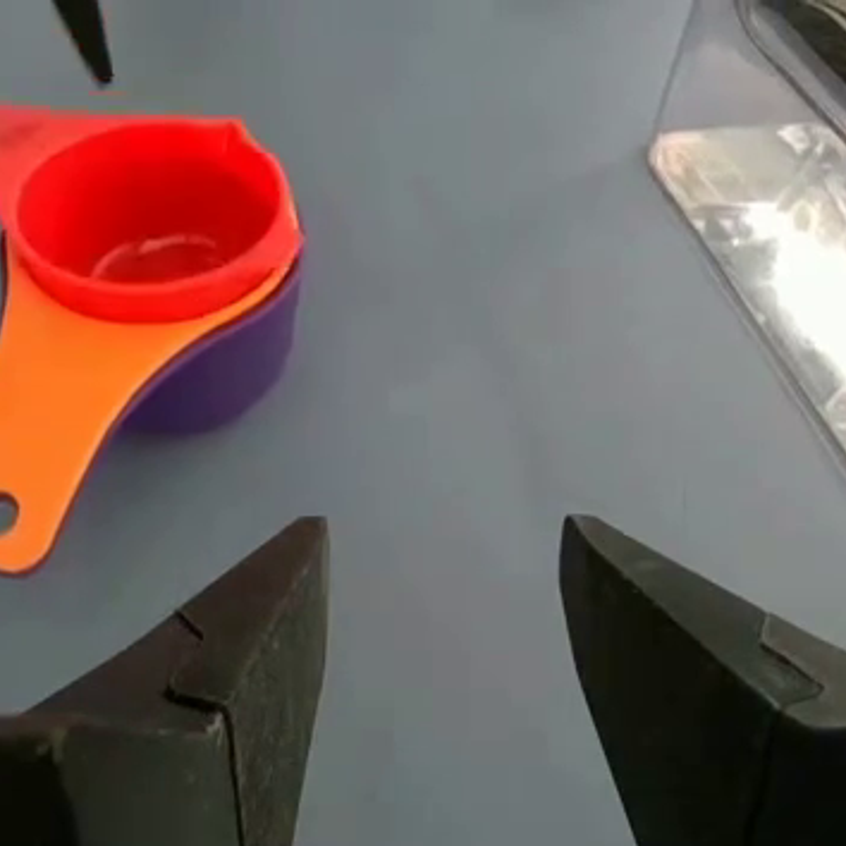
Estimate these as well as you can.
Query: Tell me how the hand must move, in its own frame, to be at the red cup near (146, 221). (Unit: cm)
Result: About 8.9 cm left, 3.2 cm up and 15.6 cm forward.
Query: How far left or right should I steer the arm to line up with the orange cup near (51, 419)? (Unit: cm)
Result: Best guess: 9.6 cm left.
Query: How far away along the pointing direction is the purple cup near (228, 359) from the gripper fingertips? (Unit: cm)
Result: Approx. 12.6 cm.
